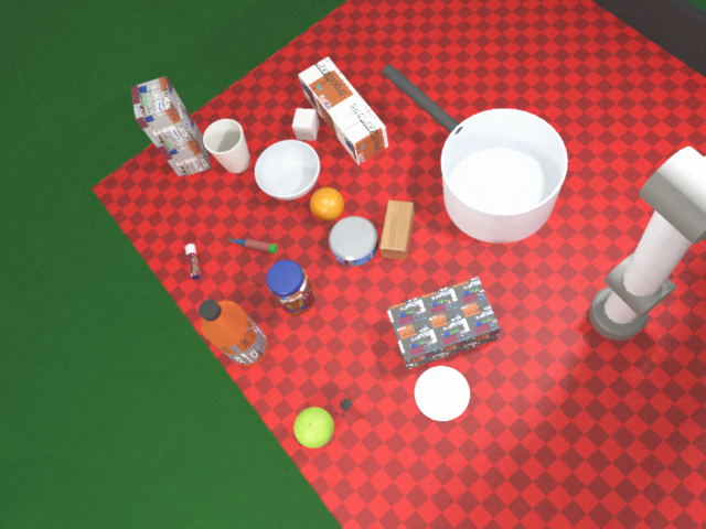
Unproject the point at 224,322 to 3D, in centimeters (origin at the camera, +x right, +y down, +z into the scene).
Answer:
(-18.8, 8.5, 93.9)

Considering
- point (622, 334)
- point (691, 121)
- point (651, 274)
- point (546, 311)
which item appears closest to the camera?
point (651, 274)

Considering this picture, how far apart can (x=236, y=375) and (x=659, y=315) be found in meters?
0.70

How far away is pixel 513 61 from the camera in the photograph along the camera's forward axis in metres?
1.25

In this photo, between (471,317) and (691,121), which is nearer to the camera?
(471,317)

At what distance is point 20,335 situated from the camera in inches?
75.85

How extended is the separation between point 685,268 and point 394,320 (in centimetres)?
48.6

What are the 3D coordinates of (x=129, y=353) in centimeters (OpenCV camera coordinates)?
(-64.6, 25.7, 185.4)

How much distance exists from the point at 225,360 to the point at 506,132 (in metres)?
0.63

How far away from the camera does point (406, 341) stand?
39.44 inches

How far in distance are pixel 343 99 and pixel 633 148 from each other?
53.1cm

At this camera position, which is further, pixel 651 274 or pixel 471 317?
pixel 471 317

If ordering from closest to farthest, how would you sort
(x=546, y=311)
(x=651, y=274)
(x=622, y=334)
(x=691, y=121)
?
1. (x=651, y=274)
2. (x=622, y=334)
3. (x=546, y=311)
4. (x=691, y=121)

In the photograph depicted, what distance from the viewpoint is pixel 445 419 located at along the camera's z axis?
1.01m

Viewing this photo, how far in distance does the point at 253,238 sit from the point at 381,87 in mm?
398

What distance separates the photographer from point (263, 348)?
107.0 centimetres

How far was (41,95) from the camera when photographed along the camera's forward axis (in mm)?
2289

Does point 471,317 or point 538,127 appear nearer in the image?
point 471,317

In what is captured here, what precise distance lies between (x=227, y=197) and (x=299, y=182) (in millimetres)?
142

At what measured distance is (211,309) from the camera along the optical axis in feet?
3.01

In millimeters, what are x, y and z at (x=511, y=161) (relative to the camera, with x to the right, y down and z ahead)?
(288, -187, 1165)

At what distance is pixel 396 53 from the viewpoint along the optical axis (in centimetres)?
130.2

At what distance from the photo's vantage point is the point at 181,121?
1122 millimetres
